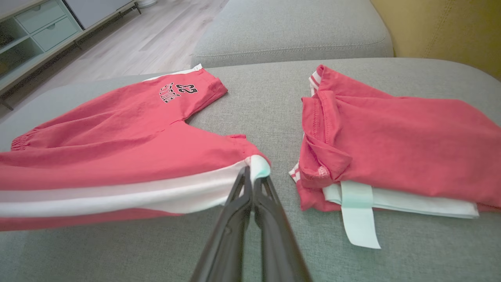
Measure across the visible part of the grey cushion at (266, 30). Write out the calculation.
Real size ≈ 49.3 cm
Edge pixels: (203, 34), (383, 24)
Size in pixels = √((383 - 203)² + (34 - 24)²) = 180 px
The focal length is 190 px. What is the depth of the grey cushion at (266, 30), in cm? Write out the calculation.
Distance from the camera = focal length × real size / size in pixels = 190 × 49.3 / 180 = 52.0 cm
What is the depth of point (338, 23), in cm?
47.7
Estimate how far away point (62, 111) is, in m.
0.379
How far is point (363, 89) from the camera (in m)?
0.224
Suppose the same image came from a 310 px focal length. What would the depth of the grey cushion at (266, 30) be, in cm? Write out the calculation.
Distance from the camera = focal length × real size / size in pixels = 310 × 49.3 / 180 = 84.9 cm
